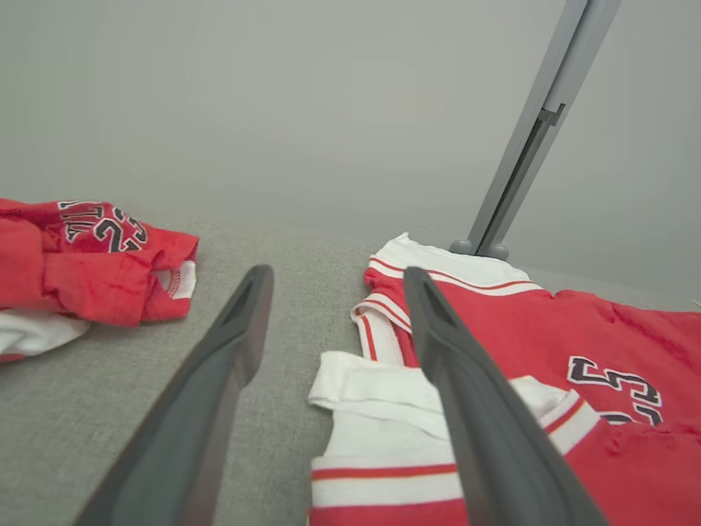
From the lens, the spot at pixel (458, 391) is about 7.1 cm away.
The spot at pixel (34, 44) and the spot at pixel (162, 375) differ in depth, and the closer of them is the spot at pixel (162, 375).
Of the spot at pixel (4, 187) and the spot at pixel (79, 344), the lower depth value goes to the spot at pixel (79, 344).
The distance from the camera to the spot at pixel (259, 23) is 49.8 cm.
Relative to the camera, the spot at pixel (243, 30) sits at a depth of 50.4 cm.
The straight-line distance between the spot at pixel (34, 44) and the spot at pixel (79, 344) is 60.4 cm.
